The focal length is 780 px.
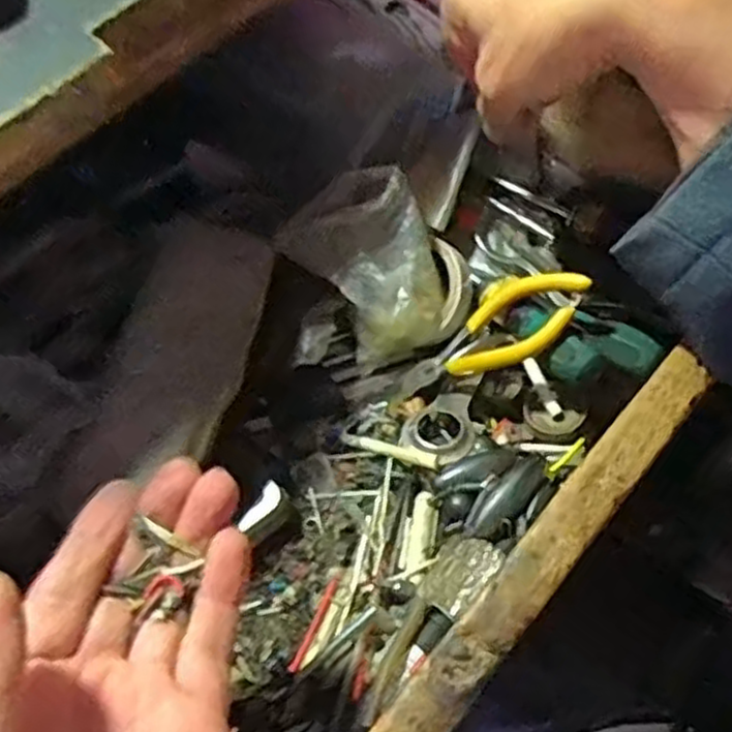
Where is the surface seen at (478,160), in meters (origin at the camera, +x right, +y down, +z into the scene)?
(0.063, -0.115, 0.435)

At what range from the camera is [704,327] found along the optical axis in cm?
29.0

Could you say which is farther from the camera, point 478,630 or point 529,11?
point 529,11

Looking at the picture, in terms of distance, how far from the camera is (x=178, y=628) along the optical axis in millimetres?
259

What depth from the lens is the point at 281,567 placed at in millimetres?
385

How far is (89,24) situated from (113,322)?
147 mm

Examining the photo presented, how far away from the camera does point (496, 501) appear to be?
1.193ft

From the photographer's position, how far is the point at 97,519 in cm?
26.9

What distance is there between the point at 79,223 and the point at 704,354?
0.291 m

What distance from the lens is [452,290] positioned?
418mm

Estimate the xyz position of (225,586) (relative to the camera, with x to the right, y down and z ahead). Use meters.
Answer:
(-0.047, 0.074, 0.262)

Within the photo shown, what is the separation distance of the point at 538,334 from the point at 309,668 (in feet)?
0.607

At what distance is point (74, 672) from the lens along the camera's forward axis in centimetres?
24.1

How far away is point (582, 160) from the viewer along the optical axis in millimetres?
436

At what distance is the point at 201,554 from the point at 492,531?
0.491 feet

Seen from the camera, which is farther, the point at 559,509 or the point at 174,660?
the point at 559,509

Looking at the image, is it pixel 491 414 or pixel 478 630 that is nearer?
pixel 478 630

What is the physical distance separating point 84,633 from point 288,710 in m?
0.120

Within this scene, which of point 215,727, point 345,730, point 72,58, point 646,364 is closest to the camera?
point 215,727

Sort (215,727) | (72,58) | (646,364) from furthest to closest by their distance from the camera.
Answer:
1. (646,364)
2. (72,58)
3. (215,727)

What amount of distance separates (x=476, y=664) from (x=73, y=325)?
0.809 ft

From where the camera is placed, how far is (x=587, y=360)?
367mm

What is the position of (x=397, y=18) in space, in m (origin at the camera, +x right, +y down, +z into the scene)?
(0.017, -0.190, 0.423)
